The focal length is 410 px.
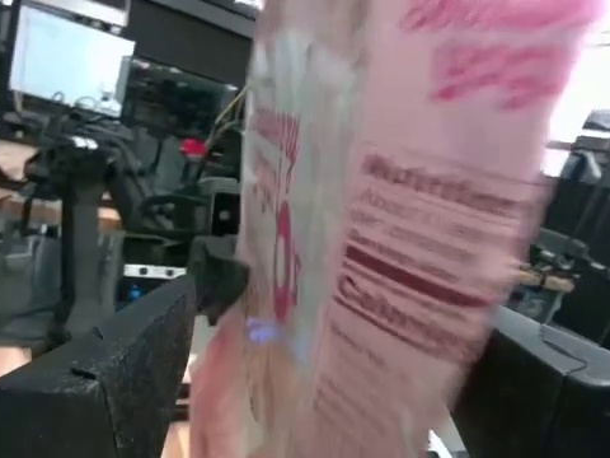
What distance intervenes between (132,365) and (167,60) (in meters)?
4.69

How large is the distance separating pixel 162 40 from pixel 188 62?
0.34 metres

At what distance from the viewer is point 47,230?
1461 mm

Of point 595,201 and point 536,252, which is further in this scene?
point 595,201

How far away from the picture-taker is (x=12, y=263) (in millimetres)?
1554

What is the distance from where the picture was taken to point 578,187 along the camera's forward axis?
4.13m

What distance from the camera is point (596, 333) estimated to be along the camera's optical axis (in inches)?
169.37

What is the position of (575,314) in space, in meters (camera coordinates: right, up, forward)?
(2.742, -0.874, 4.420)

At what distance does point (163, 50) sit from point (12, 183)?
3188mm

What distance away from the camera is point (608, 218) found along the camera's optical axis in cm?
427.7

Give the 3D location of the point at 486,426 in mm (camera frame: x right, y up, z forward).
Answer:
(35, -39, 84)

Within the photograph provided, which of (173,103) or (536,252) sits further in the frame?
(173,103)

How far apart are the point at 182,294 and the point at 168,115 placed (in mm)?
4425

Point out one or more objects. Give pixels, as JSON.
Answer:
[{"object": "card", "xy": [402, 242]}]

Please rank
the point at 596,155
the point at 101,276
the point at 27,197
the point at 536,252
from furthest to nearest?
the point at 596,155, the point at 536,252, the point at 27,197, the point at 101,276

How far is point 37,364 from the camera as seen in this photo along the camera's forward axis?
0.06 meters

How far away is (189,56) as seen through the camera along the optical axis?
4233mm

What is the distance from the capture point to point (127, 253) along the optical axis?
32.7cm
